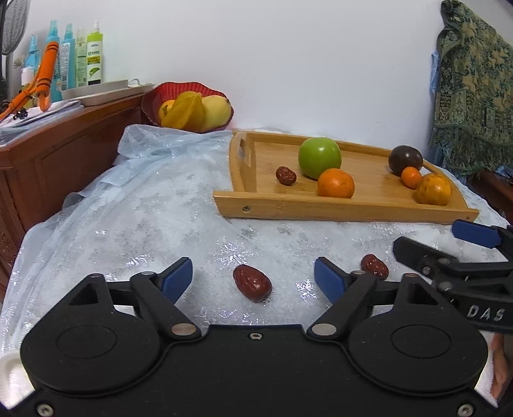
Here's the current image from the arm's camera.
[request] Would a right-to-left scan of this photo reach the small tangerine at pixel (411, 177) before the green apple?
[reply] Yes
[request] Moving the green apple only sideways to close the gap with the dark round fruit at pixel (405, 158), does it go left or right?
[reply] Right
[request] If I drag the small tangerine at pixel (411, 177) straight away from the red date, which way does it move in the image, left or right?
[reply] Right
